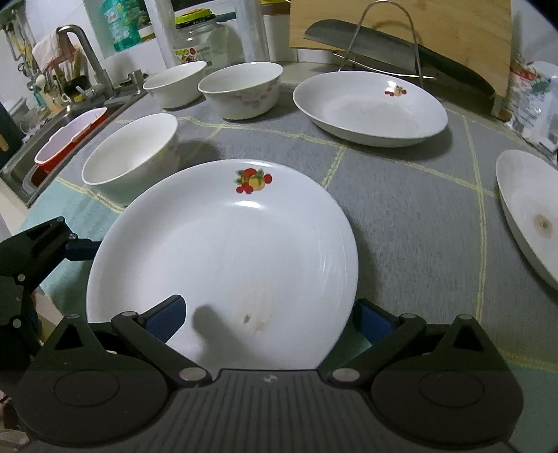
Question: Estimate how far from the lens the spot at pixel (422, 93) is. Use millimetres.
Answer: 258

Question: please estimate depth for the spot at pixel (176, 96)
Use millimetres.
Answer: 339

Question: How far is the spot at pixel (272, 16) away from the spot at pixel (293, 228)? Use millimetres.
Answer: 470

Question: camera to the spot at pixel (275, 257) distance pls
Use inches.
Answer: 6.9

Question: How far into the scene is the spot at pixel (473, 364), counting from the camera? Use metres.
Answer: 0.048

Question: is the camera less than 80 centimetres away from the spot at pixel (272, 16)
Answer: yes

